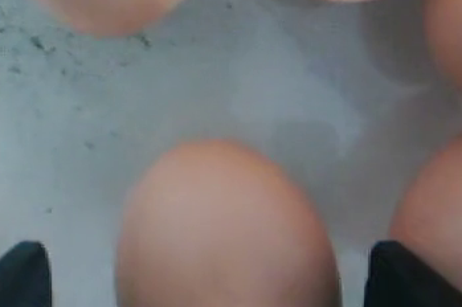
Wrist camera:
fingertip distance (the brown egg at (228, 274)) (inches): 0.4
